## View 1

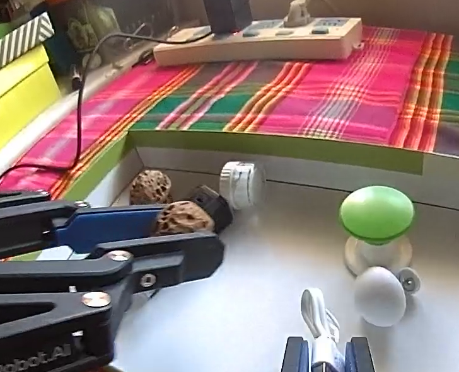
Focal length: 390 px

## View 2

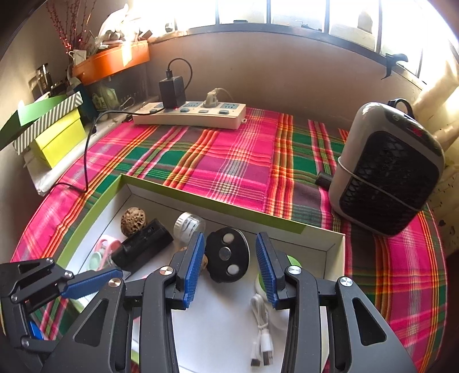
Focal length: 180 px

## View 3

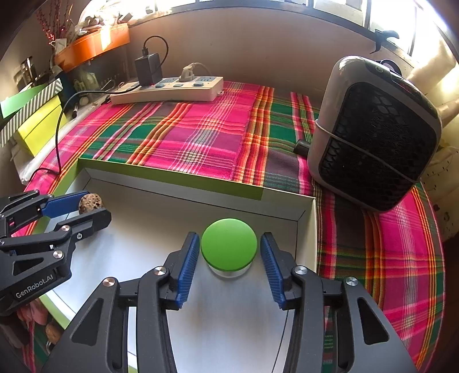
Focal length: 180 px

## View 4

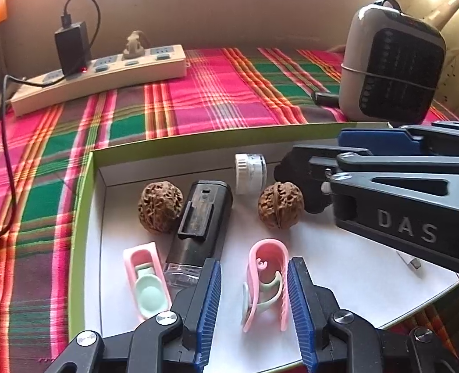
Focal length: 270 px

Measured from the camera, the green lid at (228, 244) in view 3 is 9.9 centimetres away.
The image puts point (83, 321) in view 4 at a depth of 10.0 centimetres.
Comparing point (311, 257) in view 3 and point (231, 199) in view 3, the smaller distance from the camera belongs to point (311, 257) in view 3.
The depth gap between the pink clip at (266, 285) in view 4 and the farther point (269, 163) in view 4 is 7.4 centimetres.
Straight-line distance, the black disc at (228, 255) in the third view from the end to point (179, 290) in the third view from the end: 6.3 centimetres.
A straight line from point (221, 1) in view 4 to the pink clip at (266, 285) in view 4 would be 48.8 centimetres long.
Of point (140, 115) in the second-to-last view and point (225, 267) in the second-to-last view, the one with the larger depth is point (140, 115) in the second-to-last view.
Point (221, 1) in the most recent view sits 41.7 centimetres from the camera.
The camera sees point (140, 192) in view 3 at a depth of 15.6 centimetres.
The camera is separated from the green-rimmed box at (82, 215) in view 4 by 13.4 centimetres.
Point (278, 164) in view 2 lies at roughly 24.0 centimetres from the camera.
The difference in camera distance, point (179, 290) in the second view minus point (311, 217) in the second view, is -10.5 centimetres.
